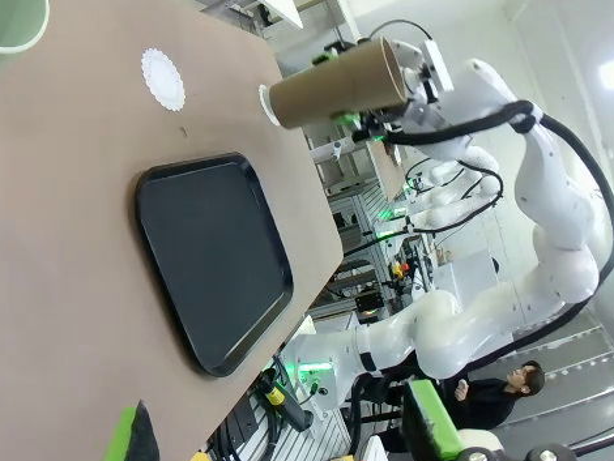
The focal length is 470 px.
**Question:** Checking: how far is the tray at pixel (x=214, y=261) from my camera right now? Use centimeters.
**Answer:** about 61.9cm

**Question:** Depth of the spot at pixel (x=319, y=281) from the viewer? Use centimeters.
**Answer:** about 99.1cm

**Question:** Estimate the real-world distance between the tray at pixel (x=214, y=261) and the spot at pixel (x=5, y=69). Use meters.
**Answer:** about 0.359m

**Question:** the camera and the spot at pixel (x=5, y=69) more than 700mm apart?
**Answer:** nope

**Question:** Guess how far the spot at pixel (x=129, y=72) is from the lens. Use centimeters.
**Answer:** about 55.1cm

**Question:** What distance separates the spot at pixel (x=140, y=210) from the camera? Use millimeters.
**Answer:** about 488mm

